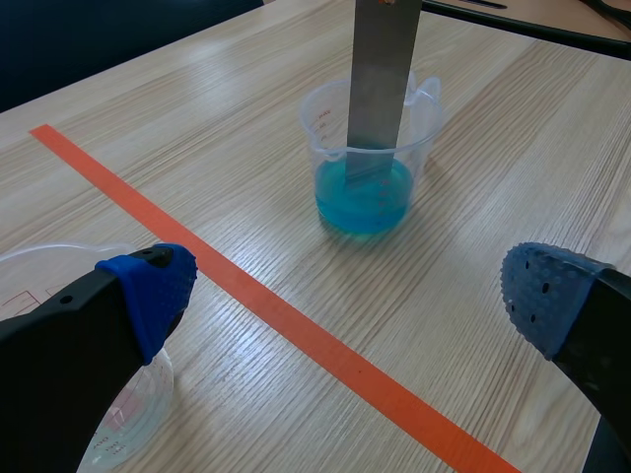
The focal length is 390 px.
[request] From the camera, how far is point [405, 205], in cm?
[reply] 28.1
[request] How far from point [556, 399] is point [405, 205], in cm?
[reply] 15.0
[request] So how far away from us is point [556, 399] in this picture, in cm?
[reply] 21.0
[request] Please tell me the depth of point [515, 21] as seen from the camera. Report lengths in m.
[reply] 0.547
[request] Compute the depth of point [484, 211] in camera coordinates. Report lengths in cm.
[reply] 30.5
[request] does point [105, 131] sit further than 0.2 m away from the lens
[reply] yes
